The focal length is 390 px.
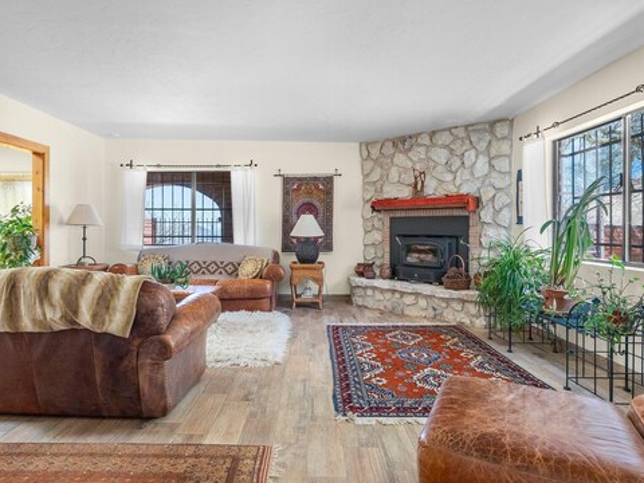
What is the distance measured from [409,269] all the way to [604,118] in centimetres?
280

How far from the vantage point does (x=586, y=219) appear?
3783 millimetres

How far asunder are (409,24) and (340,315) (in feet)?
11.2

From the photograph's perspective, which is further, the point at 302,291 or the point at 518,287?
the point at 302,291

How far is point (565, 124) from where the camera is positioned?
3.88m

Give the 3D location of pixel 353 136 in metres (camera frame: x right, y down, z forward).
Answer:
(0.45, -1.54, 5.69)

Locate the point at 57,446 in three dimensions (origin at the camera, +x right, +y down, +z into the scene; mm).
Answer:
(-1331, 1027, 1880)

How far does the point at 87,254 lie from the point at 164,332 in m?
4.21

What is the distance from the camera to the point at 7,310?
199 cm

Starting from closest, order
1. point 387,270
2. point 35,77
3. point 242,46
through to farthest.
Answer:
point 242,46 → point 35,77 → point 387,270

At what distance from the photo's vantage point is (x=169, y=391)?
7.21ft

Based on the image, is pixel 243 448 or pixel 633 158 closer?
pixel 243 448

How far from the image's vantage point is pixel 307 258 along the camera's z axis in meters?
5.57

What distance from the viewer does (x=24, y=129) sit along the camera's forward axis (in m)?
4.22

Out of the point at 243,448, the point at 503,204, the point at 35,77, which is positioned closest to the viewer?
the point at 243,448

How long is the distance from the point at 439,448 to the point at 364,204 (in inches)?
198

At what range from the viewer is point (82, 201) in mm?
5322

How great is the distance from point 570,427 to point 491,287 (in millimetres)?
2566

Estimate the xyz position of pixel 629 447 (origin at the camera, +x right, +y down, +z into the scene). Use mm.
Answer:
(938, 630, 1233)

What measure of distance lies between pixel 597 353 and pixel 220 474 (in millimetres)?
3306

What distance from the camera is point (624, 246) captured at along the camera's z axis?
10.9 feet

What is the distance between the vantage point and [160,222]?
605 cm

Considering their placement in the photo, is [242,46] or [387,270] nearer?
[242,46]
